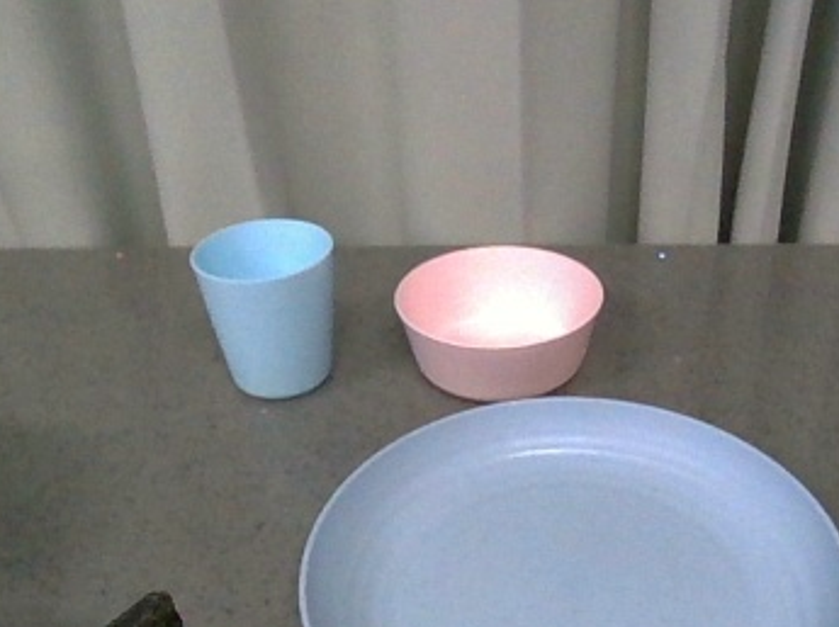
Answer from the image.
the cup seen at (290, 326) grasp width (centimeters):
6.5
